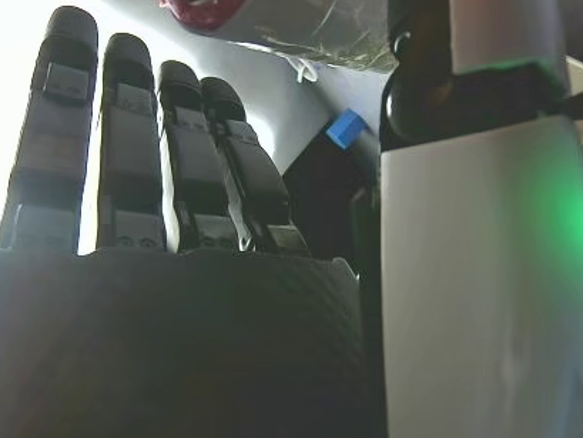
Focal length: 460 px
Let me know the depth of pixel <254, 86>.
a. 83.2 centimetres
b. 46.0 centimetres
b
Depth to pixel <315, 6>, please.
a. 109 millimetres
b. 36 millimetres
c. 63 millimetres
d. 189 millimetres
a
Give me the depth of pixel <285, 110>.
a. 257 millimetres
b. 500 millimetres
b
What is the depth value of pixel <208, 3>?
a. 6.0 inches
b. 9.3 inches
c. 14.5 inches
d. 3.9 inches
d
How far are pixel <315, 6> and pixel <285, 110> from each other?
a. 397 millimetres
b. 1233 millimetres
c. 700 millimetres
a
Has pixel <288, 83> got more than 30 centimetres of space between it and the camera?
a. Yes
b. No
a
